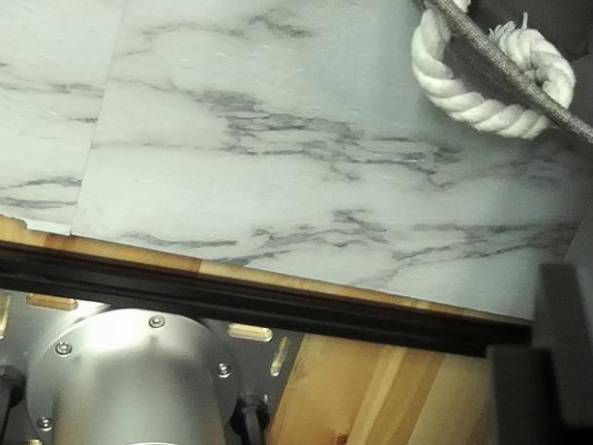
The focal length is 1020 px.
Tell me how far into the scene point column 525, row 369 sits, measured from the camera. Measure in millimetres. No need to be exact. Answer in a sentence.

The z-distance from the camera to point column 525, row 369 is 128 mm.

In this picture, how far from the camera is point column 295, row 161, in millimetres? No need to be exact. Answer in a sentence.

The distance between the lens and point column 295, row 161 is 594 mm.

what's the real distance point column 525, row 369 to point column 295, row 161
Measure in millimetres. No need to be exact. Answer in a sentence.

The 3D distance between point column 525, row 369 and point column 295, row 161 comes to 470 mm.

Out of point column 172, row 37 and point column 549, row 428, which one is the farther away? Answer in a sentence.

In terms of distance to the camera, between point column 172, row 37 and point column 549, row 428 the larger belongs to point column 172, row 37.

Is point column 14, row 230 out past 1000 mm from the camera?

No

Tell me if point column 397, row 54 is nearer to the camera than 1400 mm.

Yes

